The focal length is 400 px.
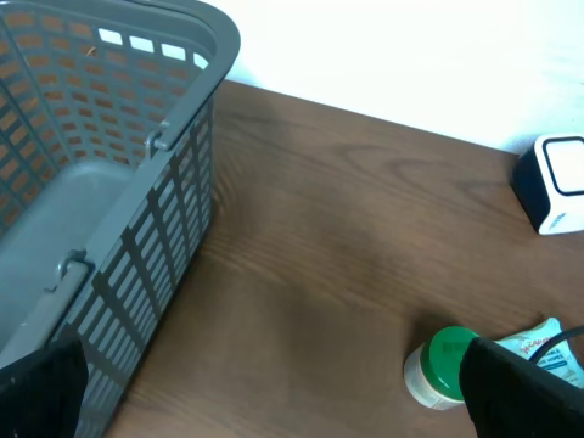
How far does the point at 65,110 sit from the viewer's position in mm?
464

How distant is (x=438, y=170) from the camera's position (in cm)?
62.9

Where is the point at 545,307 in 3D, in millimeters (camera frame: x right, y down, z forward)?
(322, 112, 516)

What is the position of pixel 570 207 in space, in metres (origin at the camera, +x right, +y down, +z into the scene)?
(0.364, -0.015, 0.534)

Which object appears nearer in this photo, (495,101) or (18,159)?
(18,159)

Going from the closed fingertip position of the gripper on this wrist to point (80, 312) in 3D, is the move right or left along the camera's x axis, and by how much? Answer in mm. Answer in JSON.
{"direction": "left", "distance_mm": 122}

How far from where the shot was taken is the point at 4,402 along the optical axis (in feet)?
0.222

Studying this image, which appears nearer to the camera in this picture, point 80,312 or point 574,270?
point 80,312

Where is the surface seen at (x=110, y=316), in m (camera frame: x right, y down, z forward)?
(-0.133, 0.072, 0.282)

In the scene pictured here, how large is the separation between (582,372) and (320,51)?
54.3 centimetres

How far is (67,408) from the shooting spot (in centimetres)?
8.9

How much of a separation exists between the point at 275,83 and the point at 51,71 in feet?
1.208

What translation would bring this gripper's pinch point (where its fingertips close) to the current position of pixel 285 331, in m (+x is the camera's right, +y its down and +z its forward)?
(-0.002, 0.100, 0.376)

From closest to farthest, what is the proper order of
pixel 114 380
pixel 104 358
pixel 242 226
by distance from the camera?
1. pixel 104 358
2. pixel 114 380
3. pixel 242 226

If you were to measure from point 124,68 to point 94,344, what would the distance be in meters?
0.278

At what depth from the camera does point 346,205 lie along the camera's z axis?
1.901 feet

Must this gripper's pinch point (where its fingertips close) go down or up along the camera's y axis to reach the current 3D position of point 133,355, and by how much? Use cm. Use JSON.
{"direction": "down", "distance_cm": 9.9}

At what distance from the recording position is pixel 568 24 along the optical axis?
498 mm

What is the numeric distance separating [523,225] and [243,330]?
0.425 meters

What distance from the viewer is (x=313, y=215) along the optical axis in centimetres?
56.4

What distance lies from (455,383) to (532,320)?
0.198 meters

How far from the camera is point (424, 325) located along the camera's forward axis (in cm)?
48.9

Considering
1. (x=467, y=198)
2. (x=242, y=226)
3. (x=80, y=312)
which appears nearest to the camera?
(x=80, y=312)

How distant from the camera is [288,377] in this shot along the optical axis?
1.453 feet

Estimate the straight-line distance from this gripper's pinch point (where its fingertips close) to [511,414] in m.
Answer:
0.052

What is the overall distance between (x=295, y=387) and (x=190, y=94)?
329 millimetres
